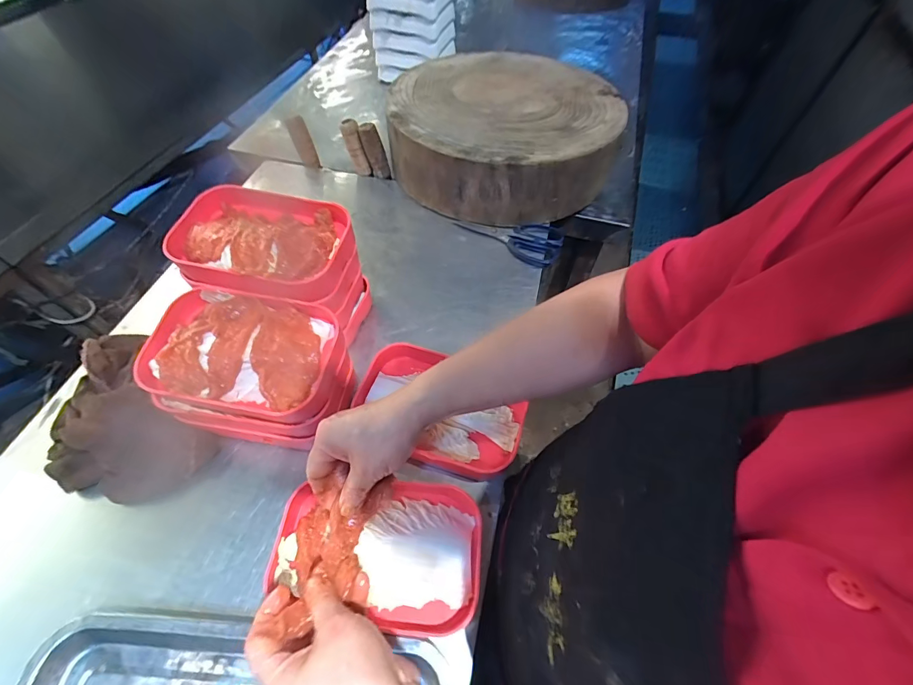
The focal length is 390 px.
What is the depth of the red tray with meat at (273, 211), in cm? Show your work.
Opposite edges: (171, 227), (350, 257)
Real size parallel to the image plane ≈ 20.2 cm
Size in pixels = √((350 - 171)² + (257 - 227)²) = 181 px
Depth = focal length × real size / size in pixels = 390 × 20.2 / 181 = 43.5 cm
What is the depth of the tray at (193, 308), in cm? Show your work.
Opposite edges: (146, 339), (336, 374)
Real size parallel to the image plane ≈ 19.9 cm
Size in pixels = √((336 - 146)² + (374 - 339)²) = 193 px
Depth = focal length × real size / size in pixels = 390 × 19.9 / 193 = 40.2 cm
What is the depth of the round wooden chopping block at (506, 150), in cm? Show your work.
Opposite edges: (386, 127), (627, 127)
Real size parallel to the image plane ≈ 41.2 cm
Size in pixels = 627 - 386 = 241 px
Depth = focal length × real size / size in pixels = 390 × 41.2 / 241 = 66.7 cm
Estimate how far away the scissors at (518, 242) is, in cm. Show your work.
Opposite edges: (458, 227), (559, 231)
Real size parallel to the image plane ≈ 16.1 cm
Size in pixels = √((559 - 458)² + (231 - 227)²) = 101 px
Depth = focal length × real size / size in pixels = 390 × 16.1 / 101 = 62.2 cm
